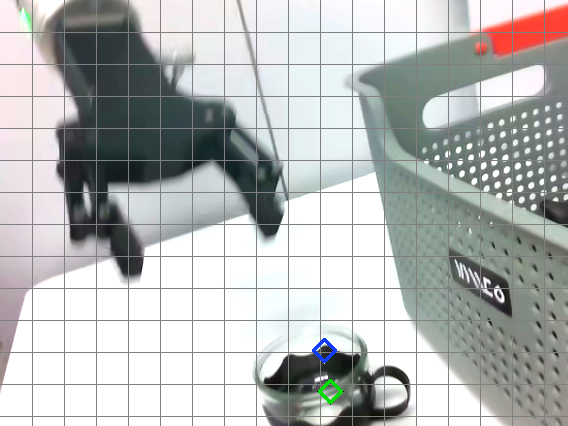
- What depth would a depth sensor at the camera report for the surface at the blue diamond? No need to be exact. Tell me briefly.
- It's 435 millimeters away.
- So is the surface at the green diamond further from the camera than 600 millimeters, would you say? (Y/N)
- N
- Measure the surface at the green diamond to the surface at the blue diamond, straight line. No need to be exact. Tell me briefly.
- 57 millimeters or so.
